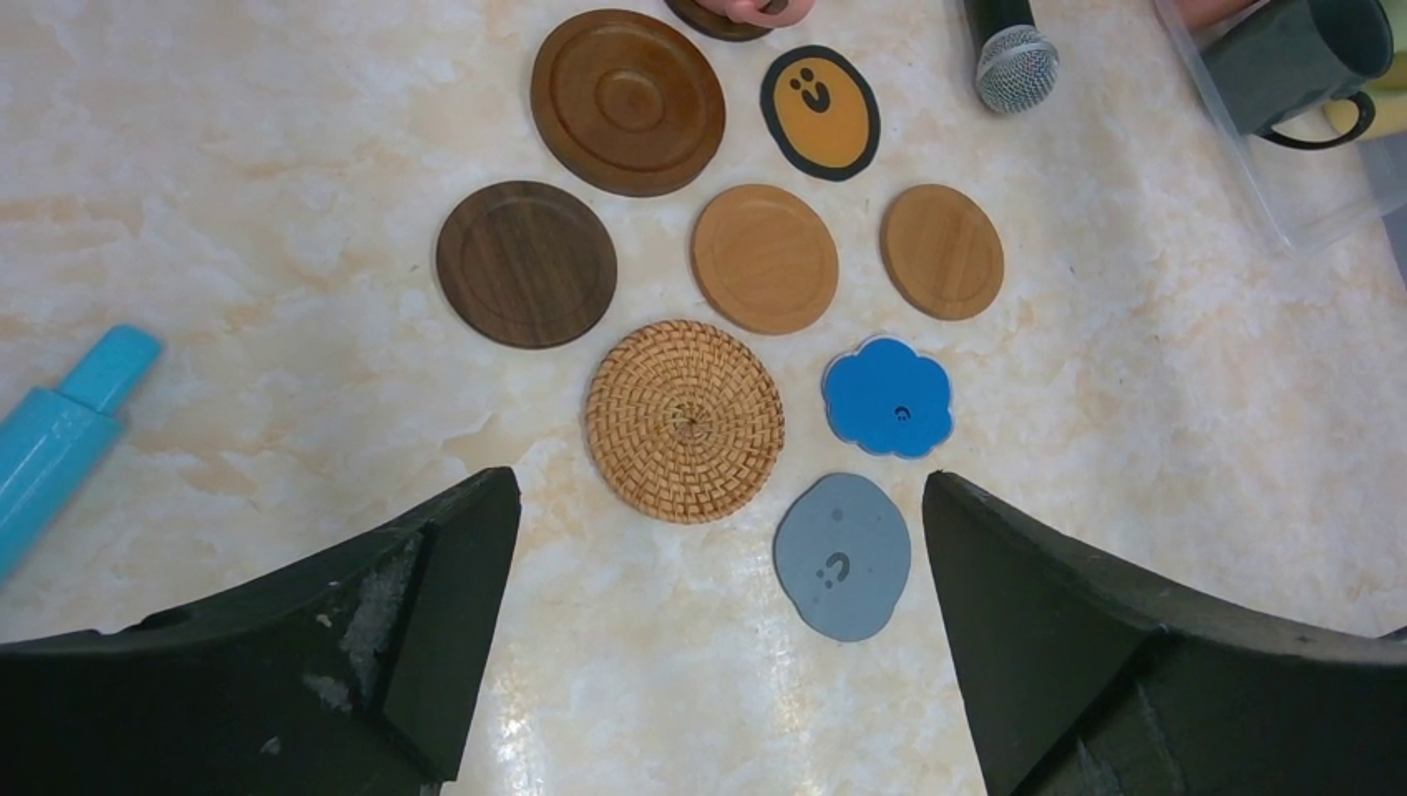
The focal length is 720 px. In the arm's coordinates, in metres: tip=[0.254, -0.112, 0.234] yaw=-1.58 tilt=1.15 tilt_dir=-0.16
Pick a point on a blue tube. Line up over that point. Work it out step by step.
Blue tube: pixel (60, 430)
Where the gripper would land: (571, 543)
Error right in the picture ≈ -0.199 m
Error up in the picture ≈ 0.035 m
Picture right, in the arm's axes = (cos(yaw), sin(yaw)) = (cos(-1.58), sin(-1.58)) = (-0.009, -1.000)
Picture up, in the arm's axes = (-sin(yaw), cos(yaw)) = (1.000, -0.009)
Move = error right * picture right + error up * picture up = -0.199 * (-0.009, -1.000) + 0.035 * (1.000, -0.009) = (0.037, 0.199) m
New position = tip + move = (0.254, -0.112) + (0.037, 0.199) = (0.291, 0.087) m
Length of the move = sqrt(0.037^2 + 0.199^2) = 0.202 m
Lined up already (within 0.02 m)? 0.202 >= 0.02, so no
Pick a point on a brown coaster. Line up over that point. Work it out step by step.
Brown coaster: pixel (686, 398)
Where the gripper would land: (571, 543)
Error right in the picture ≈ 0.055 m
Error up in the picture ≈ 0.076 m
Picture right, in the arm's axes = (cos(yaw), sin(yaw)) = (cos(-1.58), sin(-1.58)) = (-0.009, -1.000)
Picture up, in the arm's axes = (-sin(yaw), cos(yaw)) = (1.000, -0.009)
Move = error right * picture right + error up * picture up = 0.055 * (-0.009, -1.000) + 0.076 * (1.000, -0.009) = (0.076, -0.056) m
New position = tip + move = (0.254, -0.112) + (0.076, -0.056) = (0.330, -0.168) m
Length of the move = sqrt(0.076^2 + (-0.056)^2) = 0.094 m
Lined up already (within 0.02 m)? 0.094 >= 0.02, so no
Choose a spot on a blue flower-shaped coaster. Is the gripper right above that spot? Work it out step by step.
Blue flower-shaped coaster: pixel (886, 388)
Where the gripper would land: (571, 543)
Error right in the picture ≈ 0.179 m
Error up in the picture ≈ 0.094 m
Picture right, in the arm's axes = (cos(yaw), sin(yaw)) = (cos(-1.58), sin(-1.58)) = (-0.009, -1.000)
Picture up, in the arm's axes = (-sin(yaw), cos(yaw)) = (1.000, -0.009)
Move = error right * picture right + error up * picture up = 0.179 * (-0.009, -1.000) + 0.094 * (1.000, -0.009) = (0.092, -0.180) m
New position = tip + move = (0.254, -0.112) + (0.092, -0.180) = (0.346, -0.292) m
Length of the move = sqrt(0.092^2 + (-0.180)^2) = 0.202 m
Lined up (within 0.02 m)? 0.202 >= 0.02, so no
